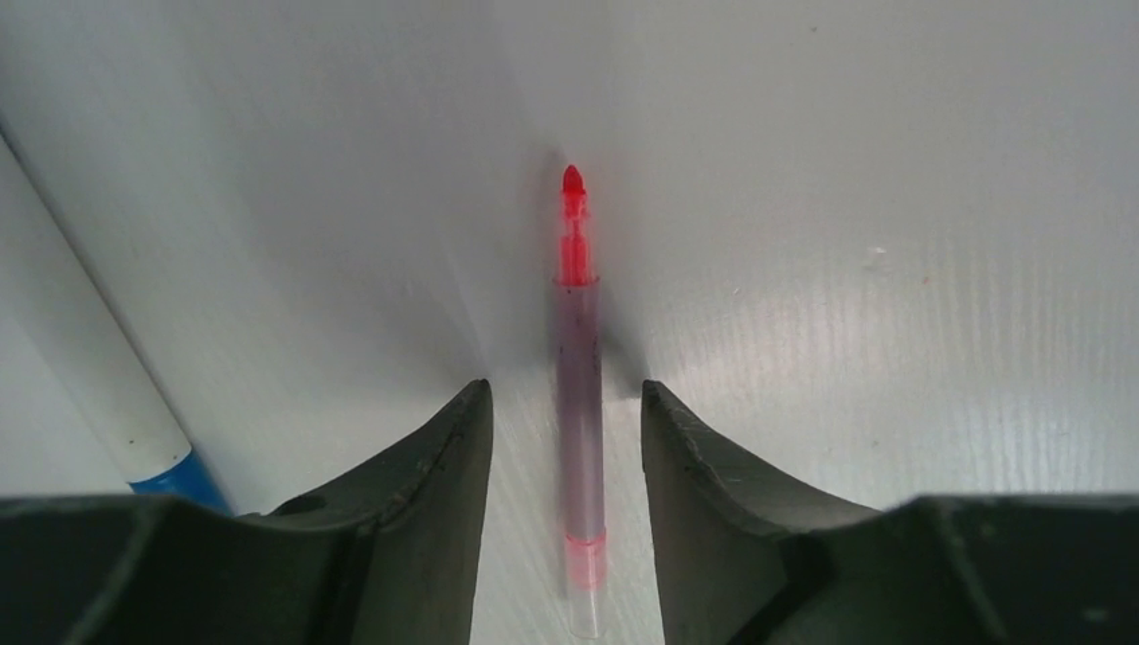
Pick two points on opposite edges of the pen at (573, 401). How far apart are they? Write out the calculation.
True span ≈ 1.1 cm
Edges: (558, 402), (601, 401)
Span in pixels = √((601 - 558)² + (402 - 401)²) = 43 px
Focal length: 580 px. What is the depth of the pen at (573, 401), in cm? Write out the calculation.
Distance = focal length · true span / span in pixels = 580 · 1.1 / 43 = 14.8 cm
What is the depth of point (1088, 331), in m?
0.153
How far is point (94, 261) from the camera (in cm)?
13.3
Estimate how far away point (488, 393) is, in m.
0.143
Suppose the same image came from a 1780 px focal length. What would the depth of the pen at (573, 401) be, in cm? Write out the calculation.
Distance = focal length · true span / span in pixels = 1780 · 1.1 / 43 = 45.5 cm
